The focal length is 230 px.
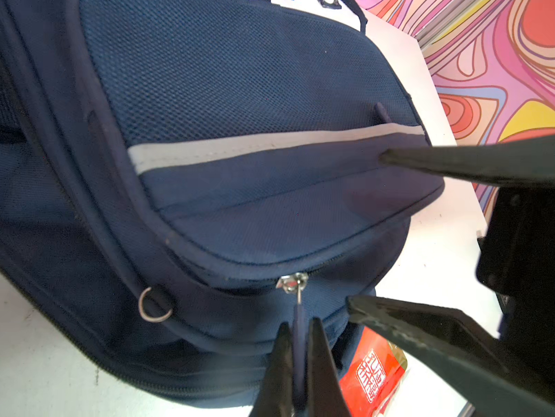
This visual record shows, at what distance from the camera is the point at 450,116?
0.636 meters

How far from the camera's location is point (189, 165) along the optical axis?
8.4 centimetres

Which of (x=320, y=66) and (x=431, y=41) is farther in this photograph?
(x=431, y=41)

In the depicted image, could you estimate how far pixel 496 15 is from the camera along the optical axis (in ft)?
1.756

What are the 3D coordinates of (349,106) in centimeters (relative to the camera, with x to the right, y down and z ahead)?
(5.0, -6.5, 15.7)

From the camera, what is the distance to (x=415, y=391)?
28.1 centimetres

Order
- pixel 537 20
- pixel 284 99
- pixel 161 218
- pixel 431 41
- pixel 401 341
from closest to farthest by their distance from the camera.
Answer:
pixel 161 218 → pixel 401 341 → pixel 284 99 → pixel 537 20 → pixel 431 41

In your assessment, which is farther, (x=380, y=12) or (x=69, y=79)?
(x=380, y=12)

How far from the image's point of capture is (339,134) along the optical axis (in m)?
0.133

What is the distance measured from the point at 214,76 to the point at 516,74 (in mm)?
755

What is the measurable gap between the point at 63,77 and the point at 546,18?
0.830m

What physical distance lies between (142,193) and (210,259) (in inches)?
1.17

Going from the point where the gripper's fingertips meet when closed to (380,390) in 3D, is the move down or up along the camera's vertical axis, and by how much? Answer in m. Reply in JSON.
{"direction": "down", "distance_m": 0.135}

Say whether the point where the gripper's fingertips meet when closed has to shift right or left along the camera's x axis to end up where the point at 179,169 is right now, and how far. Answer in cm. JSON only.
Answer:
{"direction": "left", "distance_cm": 3.8}

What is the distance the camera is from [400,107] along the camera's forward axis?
0.193m

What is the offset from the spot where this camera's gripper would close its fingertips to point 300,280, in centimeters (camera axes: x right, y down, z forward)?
(0.6, -2.1, 0.4)

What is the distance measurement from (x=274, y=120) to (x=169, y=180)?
0.195ft

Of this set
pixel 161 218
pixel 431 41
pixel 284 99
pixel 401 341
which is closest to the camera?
pixel 161 218

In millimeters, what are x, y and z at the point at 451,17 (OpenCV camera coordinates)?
(474, -486, 605)

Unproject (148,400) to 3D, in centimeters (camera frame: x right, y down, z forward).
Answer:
(-8.6, 12.1, 16.2)

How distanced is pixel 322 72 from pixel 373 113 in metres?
0.049

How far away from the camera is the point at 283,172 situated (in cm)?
10.4

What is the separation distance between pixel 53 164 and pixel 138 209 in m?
0.047

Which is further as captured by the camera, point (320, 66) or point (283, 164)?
point (320, 66)

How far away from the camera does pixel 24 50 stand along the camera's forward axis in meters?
0.093

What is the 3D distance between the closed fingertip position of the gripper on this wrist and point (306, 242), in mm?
37

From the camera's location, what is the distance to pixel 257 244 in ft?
0.289
